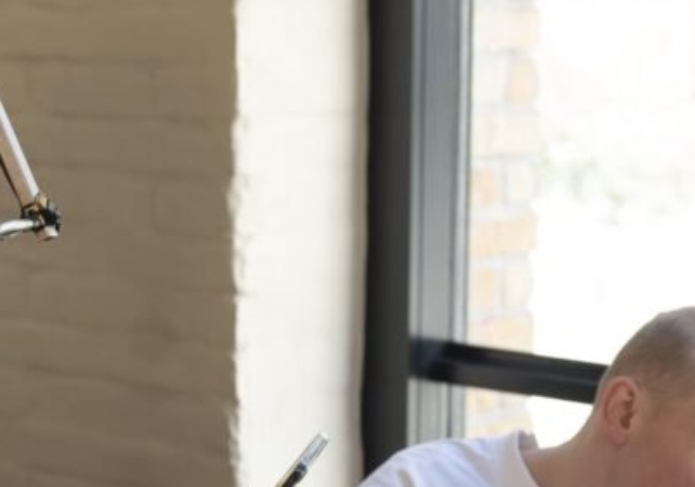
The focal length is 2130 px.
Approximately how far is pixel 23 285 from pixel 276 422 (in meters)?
0.47

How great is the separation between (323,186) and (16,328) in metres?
0.54

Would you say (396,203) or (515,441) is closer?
(515,441)

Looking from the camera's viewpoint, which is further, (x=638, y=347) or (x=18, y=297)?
(x=18, y=297)

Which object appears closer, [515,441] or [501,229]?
[515,441]

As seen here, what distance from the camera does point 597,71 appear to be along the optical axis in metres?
2.97

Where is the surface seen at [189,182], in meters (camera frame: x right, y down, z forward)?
(-0.22, -0.08, 2.95)

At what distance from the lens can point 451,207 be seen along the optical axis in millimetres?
3081

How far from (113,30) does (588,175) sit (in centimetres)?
70

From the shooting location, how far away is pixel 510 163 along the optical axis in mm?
3056

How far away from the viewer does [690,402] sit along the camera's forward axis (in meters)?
2.29

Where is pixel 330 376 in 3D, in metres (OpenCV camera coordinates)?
(-0.02, 0.19, 3.06)

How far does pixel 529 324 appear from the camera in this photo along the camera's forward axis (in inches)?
120

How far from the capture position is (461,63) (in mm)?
3054

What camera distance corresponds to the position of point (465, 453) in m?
2.47

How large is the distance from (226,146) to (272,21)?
184 mm

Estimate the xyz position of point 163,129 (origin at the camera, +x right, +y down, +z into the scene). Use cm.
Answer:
(-26, -16, 298)

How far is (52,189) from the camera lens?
10.2ft

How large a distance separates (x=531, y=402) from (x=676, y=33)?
0.55 metres

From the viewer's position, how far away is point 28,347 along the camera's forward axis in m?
3.18

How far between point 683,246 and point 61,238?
900 millimetres
